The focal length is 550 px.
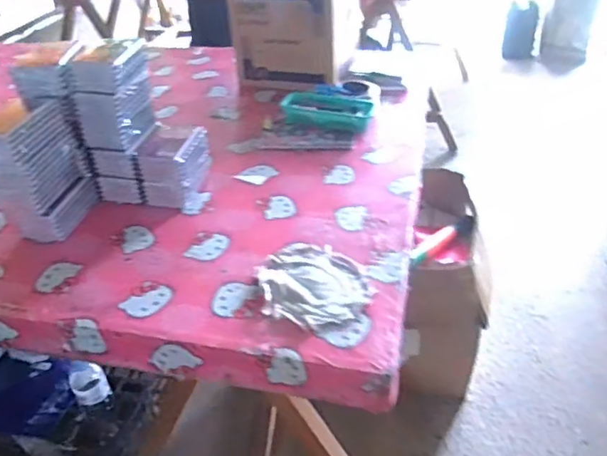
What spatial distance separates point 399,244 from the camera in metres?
1.008

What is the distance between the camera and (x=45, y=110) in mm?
1019

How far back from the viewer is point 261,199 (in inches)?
45.63

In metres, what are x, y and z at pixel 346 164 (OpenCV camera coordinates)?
(0.098, -0.145, 1.267)

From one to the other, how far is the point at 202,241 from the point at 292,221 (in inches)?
7.12

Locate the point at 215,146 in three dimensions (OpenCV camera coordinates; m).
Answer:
(-0.215, -0.200, 1.346)

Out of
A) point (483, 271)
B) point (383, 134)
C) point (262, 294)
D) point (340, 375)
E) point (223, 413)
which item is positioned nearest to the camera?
point (340, 375)

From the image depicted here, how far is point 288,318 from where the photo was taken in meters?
0.860

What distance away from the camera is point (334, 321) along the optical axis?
2.754 feet

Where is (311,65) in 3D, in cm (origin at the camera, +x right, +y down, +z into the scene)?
(2.2, -46.8, 157.5)

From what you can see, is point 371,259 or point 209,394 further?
point 209,394

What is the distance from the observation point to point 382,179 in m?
1.200

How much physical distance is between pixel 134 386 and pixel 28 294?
23.68 inches

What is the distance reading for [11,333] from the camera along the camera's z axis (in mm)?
947

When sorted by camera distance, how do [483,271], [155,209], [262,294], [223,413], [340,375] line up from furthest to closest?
[223,413], [483,271], [155,209], [262,294], [340,375]

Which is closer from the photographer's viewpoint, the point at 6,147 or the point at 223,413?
the point at 6,147

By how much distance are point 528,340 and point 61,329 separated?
1764 mm

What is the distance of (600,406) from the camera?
1.831m

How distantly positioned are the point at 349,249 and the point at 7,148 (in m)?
0.624

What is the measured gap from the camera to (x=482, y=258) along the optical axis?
164.2 cm

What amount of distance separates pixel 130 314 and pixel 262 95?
0.989 meters

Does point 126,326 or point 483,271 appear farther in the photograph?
point 483,271

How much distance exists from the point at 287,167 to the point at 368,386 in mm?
611
